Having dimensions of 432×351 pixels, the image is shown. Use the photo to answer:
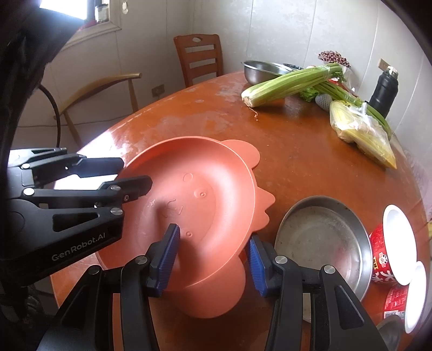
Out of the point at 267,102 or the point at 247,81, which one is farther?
the point at 247,81

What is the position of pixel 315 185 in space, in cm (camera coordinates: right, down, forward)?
(13.9, 0.1, 19.8)

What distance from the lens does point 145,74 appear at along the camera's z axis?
2.759ft

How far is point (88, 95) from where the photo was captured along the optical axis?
572mm

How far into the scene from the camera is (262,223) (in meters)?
0.105

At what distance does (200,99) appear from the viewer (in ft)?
1.091

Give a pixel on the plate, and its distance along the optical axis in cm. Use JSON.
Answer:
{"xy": [194, 200], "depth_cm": 14.8}

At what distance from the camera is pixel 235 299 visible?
7.7 centimetres

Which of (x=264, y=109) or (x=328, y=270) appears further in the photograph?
(x=264, y=109)

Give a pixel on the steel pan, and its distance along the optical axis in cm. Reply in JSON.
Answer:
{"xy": [323, 237], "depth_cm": 14.9}

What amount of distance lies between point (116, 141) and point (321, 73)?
0.500 metres

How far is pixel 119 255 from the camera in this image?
0.113 metres

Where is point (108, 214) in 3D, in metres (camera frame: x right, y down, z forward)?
(-0.055, 0.015, 0.073)

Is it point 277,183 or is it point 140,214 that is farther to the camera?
point 277,183

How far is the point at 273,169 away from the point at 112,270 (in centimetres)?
20.7

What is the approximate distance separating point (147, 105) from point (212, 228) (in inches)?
45.76

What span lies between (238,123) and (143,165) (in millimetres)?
184

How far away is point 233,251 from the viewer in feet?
0.326

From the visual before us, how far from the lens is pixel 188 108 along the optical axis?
0.300m
